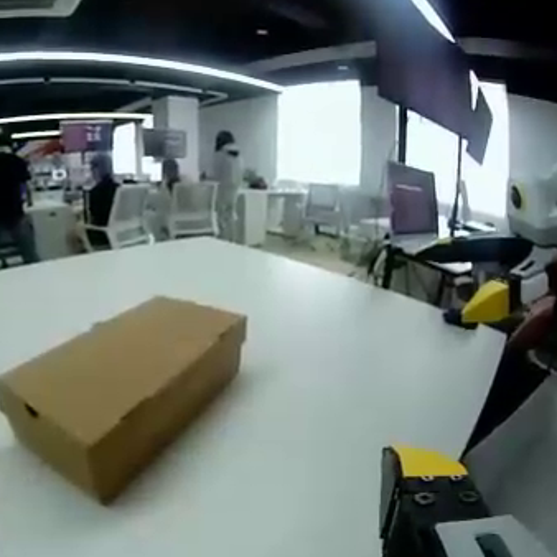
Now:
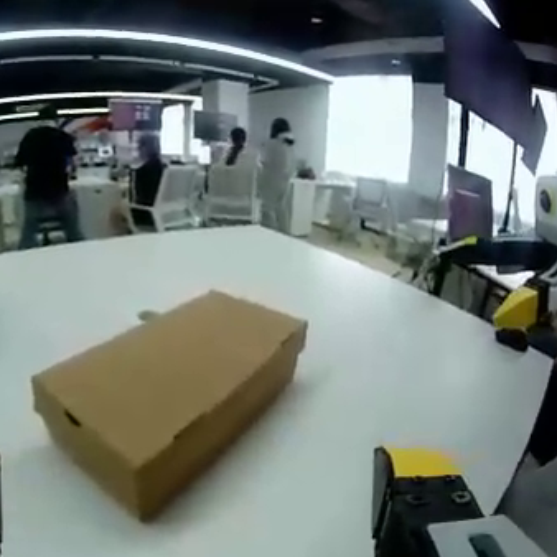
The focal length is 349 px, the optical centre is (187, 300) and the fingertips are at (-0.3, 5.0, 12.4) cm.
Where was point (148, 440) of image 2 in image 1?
[99, 423]
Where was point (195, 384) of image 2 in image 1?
[139, 373]
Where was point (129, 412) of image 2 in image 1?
[81, 400]
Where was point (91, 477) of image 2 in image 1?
[55, 468]
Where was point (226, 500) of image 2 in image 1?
[180, 481]
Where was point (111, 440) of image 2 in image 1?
[65, 424]
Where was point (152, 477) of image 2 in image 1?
[106, 457]
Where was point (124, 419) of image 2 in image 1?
[77, 406]
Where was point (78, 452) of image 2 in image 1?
[40, 445]
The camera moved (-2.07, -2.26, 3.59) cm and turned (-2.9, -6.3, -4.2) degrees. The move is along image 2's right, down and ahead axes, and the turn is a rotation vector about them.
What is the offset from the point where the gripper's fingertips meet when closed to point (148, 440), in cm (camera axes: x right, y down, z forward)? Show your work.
In image 1: (99, 423)
Lens distortion: small
Corrected for the turn = (99, 423) rotated by (2.9, 6.3, 4.2) degrees = (132, 396)
Disparity in y = 396 − 440 = -44 px
Pixels from centre = 396 − 300 = 96 px
Depth = (focal length × move down − pixels from centre × move ahead) / disparity = (349 × (-2.26) − 96 × 3.59) / (-44) = (-788.74 − 344.64) / (-44) = -1133.38 / (-44) = 25.8 cm
Right of the camera ≈ -3.1 cm
Down from the camera ≈ 11.0 cm
Offset = (right, down, depth) − fingertips = (-3.1, 11.0, 25.8) − (-0.3, 5.0, 12.4) = (-2.8, 6.0, 13.4) cm
If I closed now, would that point be between the fingertips? no
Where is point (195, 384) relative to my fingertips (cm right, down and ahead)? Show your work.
In image 1: (139, 373)
Lens distortion: small
Corrected for the turn = (139, 373) rotated by (2.9, 6.3, 4.2) degrees = (173, 352)
Disparity in y = 352 − 384 = -32 px
Pixels from centre = 352 − 300 = 52 px
Depth = (focal length × move down − pixels from centre × move ahead) / disparity = (349 × (-2.26) − 52 × 3.59) / (-32) = (-788.74 − 186.68) / (-32) = -975.42 / (-32) = 30.5 cm
Right of the camera ≈ 0.7 cm
Down from the camera ≈ 7.5 cm
Offset = (right, down, depth) − fingertips = (0.7, 7.5, 30.5) − (-0.3, 5.0, 12.4) = (1.0, 2.5, 18.1) cm
If I closed now, would that point be between the fingertips? no
